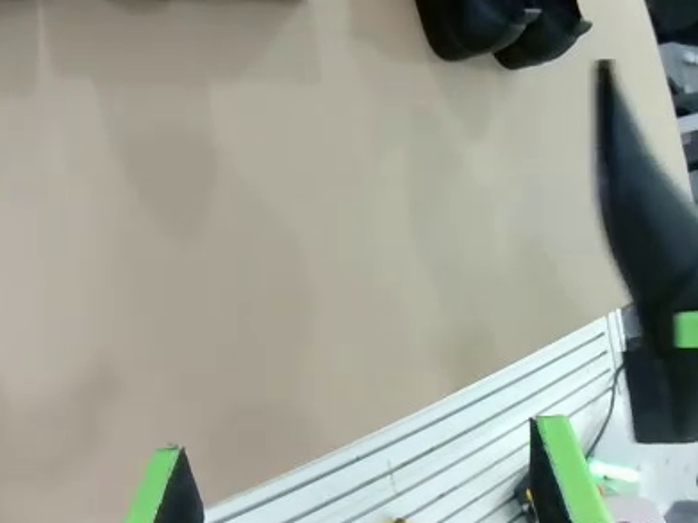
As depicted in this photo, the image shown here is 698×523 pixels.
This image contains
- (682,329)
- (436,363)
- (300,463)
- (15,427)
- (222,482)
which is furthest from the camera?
(436,363)

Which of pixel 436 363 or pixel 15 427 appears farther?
pixel 436 363

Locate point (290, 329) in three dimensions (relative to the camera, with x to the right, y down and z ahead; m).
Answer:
(-0.043, 0.050, 0.475)

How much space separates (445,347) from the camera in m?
0.57

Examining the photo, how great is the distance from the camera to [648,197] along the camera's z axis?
15.04 inches

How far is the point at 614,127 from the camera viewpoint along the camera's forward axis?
39.1cm

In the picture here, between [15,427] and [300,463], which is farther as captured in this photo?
[300,463]

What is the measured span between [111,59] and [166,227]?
0.12 meters

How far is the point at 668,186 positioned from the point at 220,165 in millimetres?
307

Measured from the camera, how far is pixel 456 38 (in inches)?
22.35

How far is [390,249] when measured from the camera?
541mm

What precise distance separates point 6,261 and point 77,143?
0.09 metres

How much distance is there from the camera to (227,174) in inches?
17.91

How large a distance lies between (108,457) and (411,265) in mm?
296

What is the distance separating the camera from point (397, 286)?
1.779 feet

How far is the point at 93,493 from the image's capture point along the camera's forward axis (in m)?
0.37

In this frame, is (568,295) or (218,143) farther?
(568,295)

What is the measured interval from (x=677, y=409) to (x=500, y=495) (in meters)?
0.46

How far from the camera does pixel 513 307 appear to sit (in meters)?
0.63

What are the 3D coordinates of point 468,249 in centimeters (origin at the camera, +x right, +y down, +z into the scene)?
(11.2, -1.2, 60.0)

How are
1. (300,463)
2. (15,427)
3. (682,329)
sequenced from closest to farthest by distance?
(15,427), (682,329), (300,463)

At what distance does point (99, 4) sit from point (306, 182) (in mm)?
206

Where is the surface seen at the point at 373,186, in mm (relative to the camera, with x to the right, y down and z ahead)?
(21, -62, 536)
